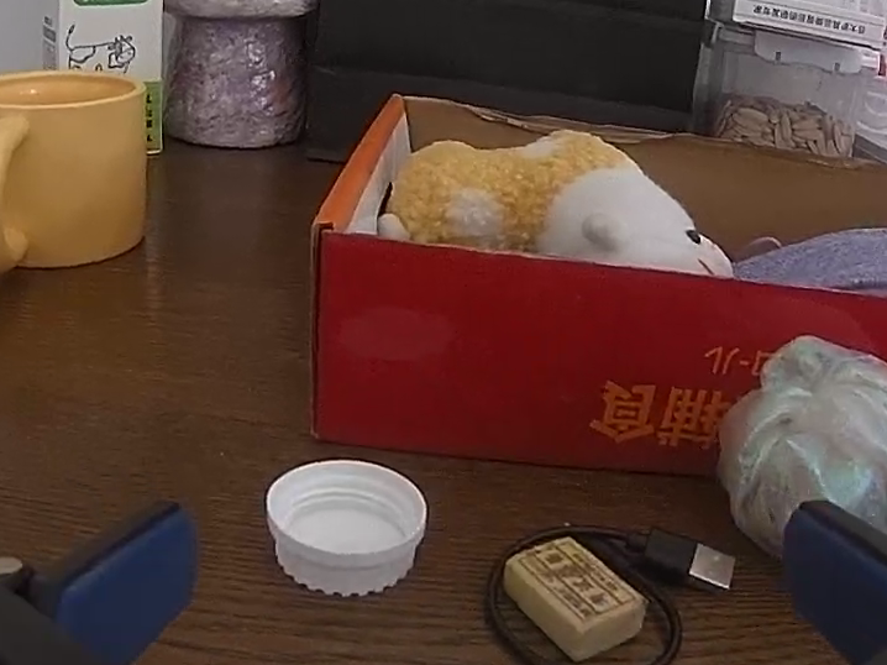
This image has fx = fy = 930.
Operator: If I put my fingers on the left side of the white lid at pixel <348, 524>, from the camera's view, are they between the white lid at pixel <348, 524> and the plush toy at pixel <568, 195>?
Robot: No.
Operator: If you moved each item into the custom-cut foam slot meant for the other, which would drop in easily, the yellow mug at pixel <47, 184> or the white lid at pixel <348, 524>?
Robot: The white lid.
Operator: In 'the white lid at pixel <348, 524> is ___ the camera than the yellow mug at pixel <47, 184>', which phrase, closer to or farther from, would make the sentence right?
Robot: Closer to.
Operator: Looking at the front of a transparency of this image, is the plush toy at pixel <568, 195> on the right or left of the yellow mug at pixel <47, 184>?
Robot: Right.
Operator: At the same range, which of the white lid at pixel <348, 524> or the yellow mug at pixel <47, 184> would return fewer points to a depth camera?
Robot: The white lid.
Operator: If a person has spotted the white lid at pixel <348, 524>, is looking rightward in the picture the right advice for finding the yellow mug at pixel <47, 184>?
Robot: No.
